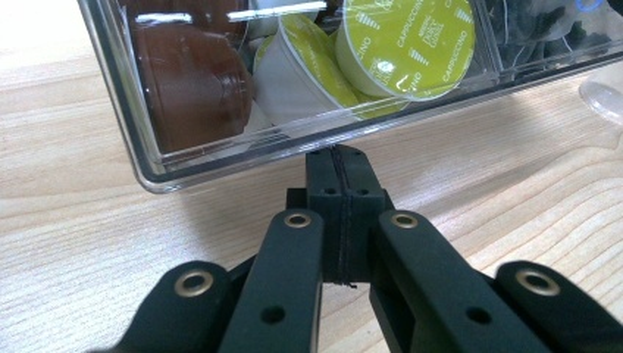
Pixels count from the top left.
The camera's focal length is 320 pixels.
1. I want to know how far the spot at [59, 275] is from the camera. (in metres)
approx. 0.133 metres
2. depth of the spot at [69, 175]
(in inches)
approx. 6.1 inches
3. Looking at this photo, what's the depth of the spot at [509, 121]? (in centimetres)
approx. 22.9 centimetres
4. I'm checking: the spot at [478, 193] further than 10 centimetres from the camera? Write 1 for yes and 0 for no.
1
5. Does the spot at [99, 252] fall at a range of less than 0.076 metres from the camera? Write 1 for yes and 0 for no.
0
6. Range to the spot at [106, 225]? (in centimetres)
approx. 14.7 centimetres
